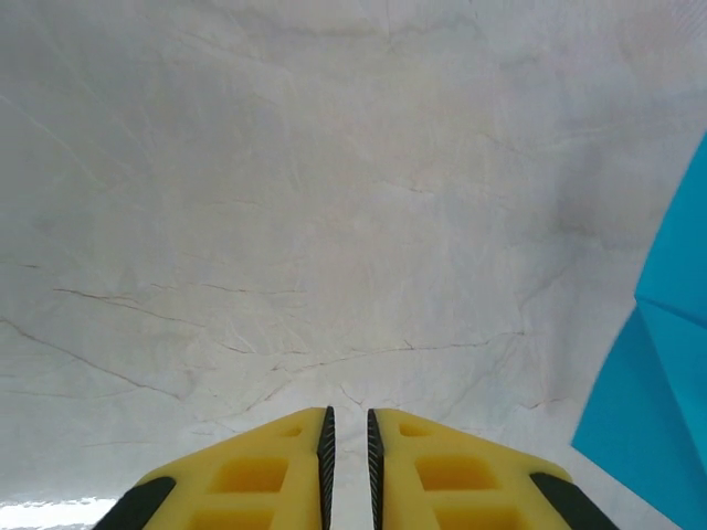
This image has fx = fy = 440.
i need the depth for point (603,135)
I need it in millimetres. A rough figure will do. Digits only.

327

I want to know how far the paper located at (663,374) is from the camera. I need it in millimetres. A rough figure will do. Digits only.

210

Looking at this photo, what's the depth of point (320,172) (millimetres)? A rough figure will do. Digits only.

187

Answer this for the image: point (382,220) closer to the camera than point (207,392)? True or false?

false

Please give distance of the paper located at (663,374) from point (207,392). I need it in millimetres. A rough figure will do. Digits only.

213

